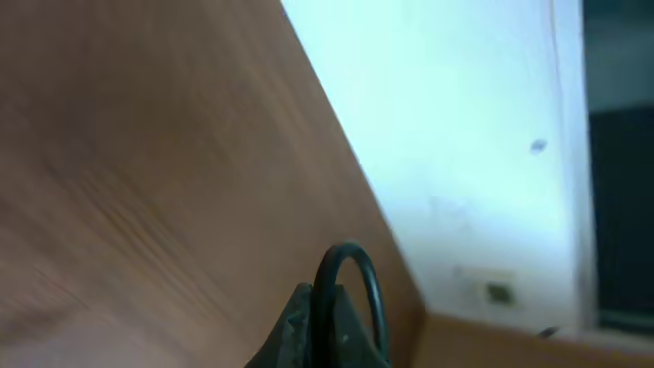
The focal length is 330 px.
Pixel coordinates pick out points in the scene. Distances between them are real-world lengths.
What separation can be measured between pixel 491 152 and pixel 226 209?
43.6cm

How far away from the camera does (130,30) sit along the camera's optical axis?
0.365m

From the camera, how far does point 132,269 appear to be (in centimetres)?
36.2

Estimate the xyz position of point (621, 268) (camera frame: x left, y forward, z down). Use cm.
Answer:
(-67.1, 75.0, 19.1)

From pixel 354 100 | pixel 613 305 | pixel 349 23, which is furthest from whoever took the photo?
pixel 613 305

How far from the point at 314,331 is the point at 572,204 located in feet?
2.088

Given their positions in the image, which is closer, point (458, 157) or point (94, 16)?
point (94, 16)

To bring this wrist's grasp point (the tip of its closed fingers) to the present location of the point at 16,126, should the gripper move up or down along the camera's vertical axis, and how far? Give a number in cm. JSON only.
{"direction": "up", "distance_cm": 8.5}

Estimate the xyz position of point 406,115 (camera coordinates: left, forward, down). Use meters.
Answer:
(-0.138, 0.584, -0.122)

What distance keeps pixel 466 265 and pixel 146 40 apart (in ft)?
2.500

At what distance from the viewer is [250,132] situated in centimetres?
49.3

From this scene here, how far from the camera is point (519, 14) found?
0.410 metres

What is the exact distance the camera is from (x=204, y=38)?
1.433 feet

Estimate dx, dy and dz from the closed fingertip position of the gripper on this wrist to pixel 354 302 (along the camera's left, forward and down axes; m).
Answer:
(-0.055, 0.597, 0.211)

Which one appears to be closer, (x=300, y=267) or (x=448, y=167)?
(x=300, y=267)

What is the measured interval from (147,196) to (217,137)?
12.0 centimetres

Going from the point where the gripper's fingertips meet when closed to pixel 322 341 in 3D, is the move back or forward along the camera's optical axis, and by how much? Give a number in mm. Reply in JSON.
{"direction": "back", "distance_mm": 26}

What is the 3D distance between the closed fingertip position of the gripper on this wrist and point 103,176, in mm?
343

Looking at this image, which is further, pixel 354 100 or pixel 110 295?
pixel 354 100

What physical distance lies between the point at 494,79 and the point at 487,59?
0.031 metres

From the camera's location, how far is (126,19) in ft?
1.187

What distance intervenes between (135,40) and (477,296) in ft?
2.910

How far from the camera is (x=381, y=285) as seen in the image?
0.785 m

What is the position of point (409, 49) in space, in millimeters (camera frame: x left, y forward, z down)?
(-124, 504, -206)

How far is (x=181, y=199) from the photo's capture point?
1.337ft

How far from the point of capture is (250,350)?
485 mm

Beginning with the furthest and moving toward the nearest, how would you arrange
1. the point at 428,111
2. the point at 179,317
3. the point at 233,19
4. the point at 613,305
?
the point at 613,305
the point at 428,111
the point at 233,19
the point at 179,317
